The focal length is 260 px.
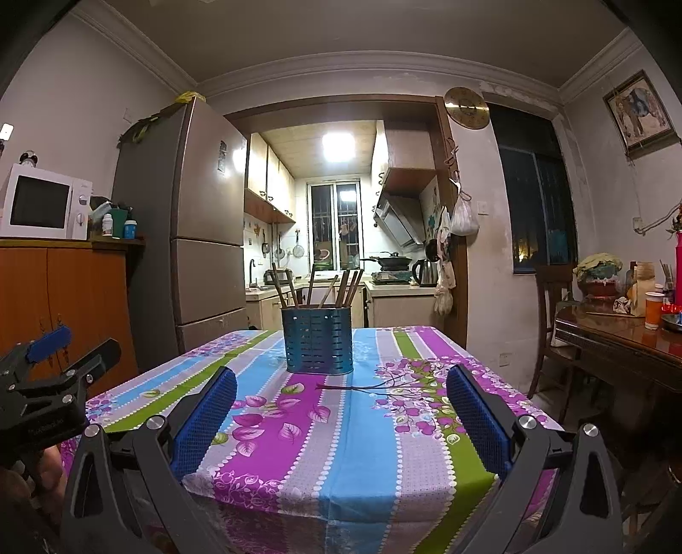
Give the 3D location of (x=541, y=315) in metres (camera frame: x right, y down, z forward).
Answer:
(1.372, 0.172, 1.395)

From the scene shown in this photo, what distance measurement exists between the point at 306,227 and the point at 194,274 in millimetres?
2795

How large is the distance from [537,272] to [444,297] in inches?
28.27

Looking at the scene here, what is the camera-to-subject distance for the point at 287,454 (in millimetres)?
262

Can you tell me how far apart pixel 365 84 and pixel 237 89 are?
958 mm

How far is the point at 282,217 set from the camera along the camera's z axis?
3.164 meters

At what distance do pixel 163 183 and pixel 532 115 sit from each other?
2.673m

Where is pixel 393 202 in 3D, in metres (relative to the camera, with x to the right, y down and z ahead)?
(0.493, -0.815, 2.299)

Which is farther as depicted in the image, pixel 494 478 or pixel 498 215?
pixel 498 215

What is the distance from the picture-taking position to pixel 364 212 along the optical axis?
3.652 meters

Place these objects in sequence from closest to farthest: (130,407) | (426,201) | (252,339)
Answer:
(130,407)
(252,339)
(426,201)

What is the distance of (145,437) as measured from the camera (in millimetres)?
55

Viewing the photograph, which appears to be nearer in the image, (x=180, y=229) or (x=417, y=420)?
(x=417, y=420)

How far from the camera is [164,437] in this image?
0.197 ft

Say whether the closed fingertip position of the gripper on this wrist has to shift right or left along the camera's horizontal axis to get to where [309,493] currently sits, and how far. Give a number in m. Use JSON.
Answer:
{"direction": "left", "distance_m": 0.030}

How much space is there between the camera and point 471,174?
139.2cm

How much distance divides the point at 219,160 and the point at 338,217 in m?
2.723

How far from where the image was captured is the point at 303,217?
362.8 centimetres

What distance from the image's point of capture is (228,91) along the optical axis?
145.4cm

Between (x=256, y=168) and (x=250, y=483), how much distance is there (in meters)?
2.410

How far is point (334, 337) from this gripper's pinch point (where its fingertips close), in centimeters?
39.2

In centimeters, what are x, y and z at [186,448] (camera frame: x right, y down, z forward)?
(-5.1, 5.3, 6.5)

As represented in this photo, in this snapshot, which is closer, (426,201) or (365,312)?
(426,201)

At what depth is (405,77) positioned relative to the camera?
4.464ft

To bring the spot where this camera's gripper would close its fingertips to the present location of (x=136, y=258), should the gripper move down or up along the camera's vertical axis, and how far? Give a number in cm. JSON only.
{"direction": "up", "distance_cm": 18.4}

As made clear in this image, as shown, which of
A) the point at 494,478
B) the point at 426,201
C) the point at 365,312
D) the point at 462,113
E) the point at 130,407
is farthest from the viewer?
the point at 365,312

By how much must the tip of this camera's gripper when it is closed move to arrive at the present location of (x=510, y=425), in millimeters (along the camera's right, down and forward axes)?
(56, 9, -63)
